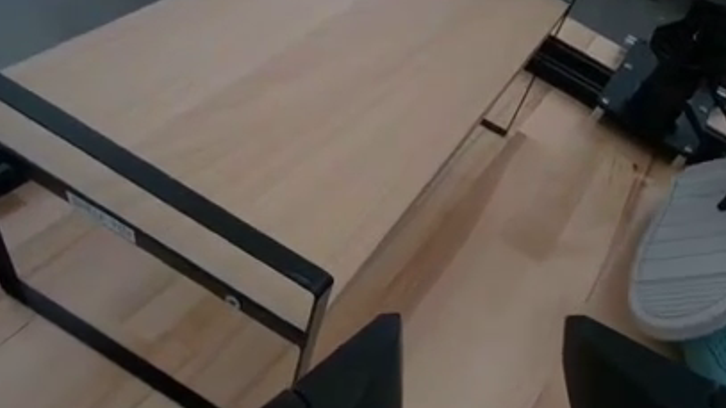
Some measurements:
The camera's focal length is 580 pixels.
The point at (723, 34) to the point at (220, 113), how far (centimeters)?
49.3 cm.
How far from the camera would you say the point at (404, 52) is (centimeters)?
39.3 cm.
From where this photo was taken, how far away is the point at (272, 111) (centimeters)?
32.5 cm.
